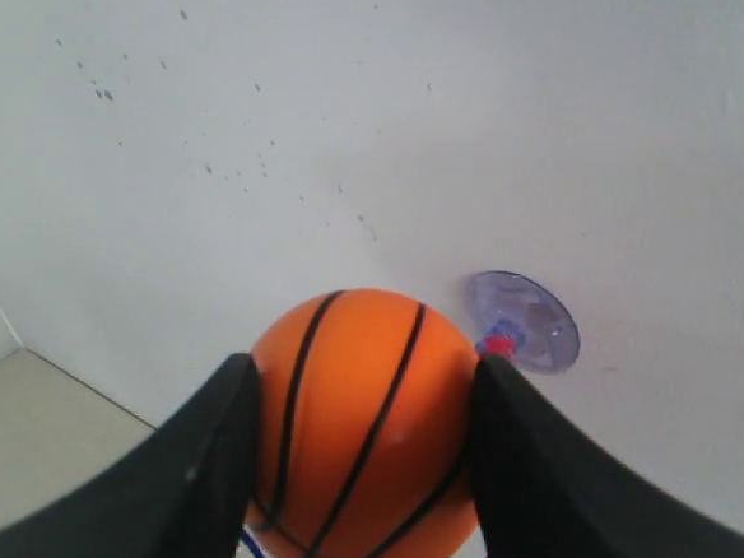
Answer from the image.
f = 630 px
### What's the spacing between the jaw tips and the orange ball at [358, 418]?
1.3 centimetres.

